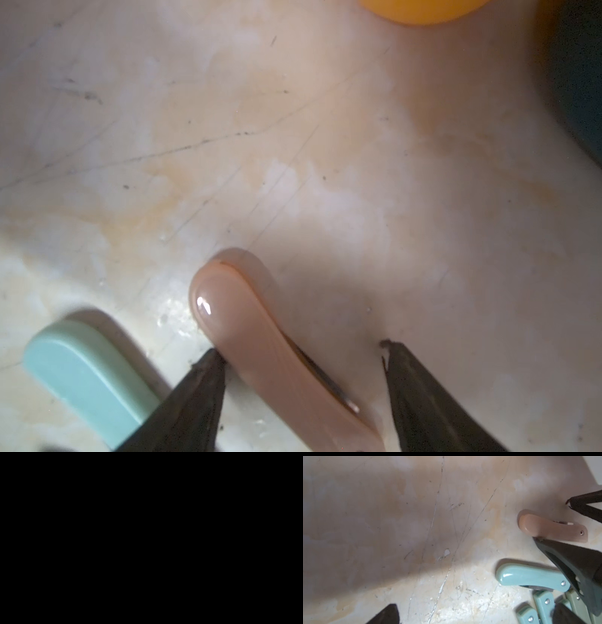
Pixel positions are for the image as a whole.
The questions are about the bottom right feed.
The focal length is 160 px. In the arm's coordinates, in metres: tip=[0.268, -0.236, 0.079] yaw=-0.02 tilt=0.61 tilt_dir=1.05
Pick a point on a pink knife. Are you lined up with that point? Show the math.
Pink knife: pixel (548, 527)
Going straight down, the gripper lands at: (451, 579)
Error right in the picture ≈ 0.113 m
Error up in the picture ≈ 0.048 m
Picture right, in the arm's axes = (cos(yaw), sin(yaw)) = (cos(-0.02), sin(-0.02)) = (1.000, -0.020)
Picture up, in the arm's axes = (-sin(yaw), cos(yaw)) = (0.020, 1.000)
Move = error right × picture right + error up × picture up = 0.113 × (1.000, -0.020) + 0.048 × (0.020, 1.000) = (0.114, 0.046) m
Goal = tip + move = (0.268, -0.236) + (0.114, 0.046) = (0.382, -0.190) m
Distance to move = √(0.114² + 0.046²) = 0.123 m
Lined up (within 0.02 m)? 0.123 ≥ 0.02, so no
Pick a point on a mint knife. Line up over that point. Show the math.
Mint knife: pixel (530, 578)
Going straight down, the gripper lands at: (451, 579)
Error right in the picture ≈ 0.088 m
Error up in the picture ≈ -0.004 m
Picture right, in the arm's axes = (cos(yaw), sin(yaw)) = (cos(-0.02), sin(-0.02)) = (1.000, -0.020)
Picture up, in the arm's axes = (-sin(yaw), cos(yaw)) = (0.020, 1.000)
Move = error right × picture right + error up × picture up = 0.088 × (1.000, -0.020) + (-0.004) × (0.020, 1.000) = (0.088, -0.006) m
Goal = tip + move = (0.268, -0.236) + (0.088, -0.006) = (0.356, -0.242) m
Distance to move = √(0.088² + (-0.006)²) = 0.088 m
Lined up to begin with (within 0.02 m)? 0.088 ≥ 0.02, so no
